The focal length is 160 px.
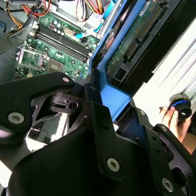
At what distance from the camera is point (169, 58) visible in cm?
44.2

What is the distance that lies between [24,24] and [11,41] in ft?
0.172

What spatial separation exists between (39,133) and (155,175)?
35.7 cm

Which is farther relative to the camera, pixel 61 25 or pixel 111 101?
pixel 61 25

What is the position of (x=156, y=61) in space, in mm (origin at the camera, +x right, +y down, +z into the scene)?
(44, -27, 120)

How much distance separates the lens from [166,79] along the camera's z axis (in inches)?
18.73

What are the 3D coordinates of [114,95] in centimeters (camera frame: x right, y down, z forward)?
(1.3, -0.2, 12.8)

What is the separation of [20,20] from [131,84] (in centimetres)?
37.9

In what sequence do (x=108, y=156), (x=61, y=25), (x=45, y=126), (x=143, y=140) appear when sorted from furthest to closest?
(x=45, y=126), (x=61, y=25), (x=143, y=140), (x=108, y=156)

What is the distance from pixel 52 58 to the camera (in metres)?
0.426

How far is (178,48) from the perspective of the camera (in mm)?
427

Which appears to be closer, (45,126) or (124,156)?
(124,156)

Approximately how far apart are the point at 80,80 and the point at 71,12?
0.317 meters

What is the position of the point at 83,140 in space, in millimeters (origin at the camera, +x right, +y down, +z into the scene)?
(-7, 21, 79)

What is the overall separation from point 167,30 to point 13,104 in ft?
0.344

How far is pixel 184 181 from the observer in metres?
0.093

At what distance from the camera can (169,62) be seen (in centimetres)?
44.8

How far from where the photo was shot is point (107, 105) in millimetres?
132

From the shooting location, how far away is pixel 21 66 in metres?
0.439

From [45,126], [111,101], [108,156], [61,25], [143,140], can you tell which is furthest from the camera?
[45,126]

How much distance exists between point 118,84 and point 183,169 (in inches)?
2.96

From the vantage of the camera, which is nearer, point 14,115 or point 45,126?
point 14,115

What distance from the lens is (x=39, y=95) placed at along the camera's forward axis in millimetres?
86
